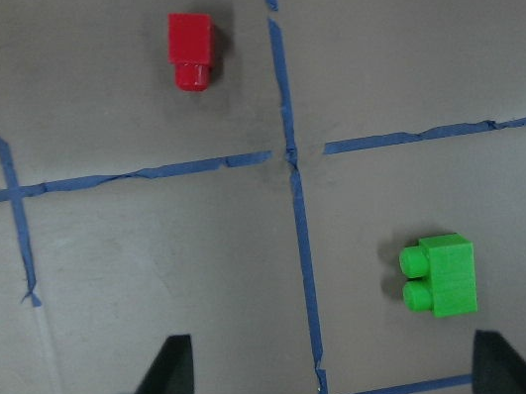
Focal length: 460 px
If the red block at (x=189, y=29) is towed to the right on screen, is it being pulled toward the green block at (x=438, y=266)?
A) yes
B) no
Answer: A
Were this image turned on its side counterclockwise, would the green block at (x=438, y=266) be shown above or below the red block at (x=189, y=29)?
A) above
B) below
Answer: A
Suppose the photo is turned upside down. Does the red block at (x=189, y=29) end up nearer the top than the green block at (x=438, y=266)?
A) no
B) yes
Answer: A
